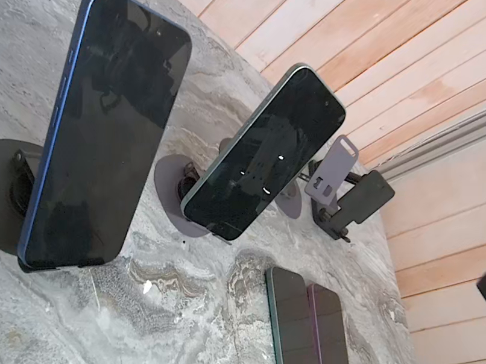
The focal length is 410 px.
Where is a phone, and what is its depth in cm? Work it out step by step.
Location: (129, 55)
Edge pixels: (73, 264), (141, 5)
Size in pixels = sqrt((141 - 73)^2 + (264 - 5)^2) = 268 px
Physical size ≈ 14.1 cm
Depth = focal length * physical size / size in pixels = 410 * 14.1 / 268 = 21.6 cm
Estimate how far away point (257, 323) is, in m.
0.414
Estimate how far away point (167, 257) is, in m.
0.352
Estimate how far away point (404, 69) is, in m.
0.654
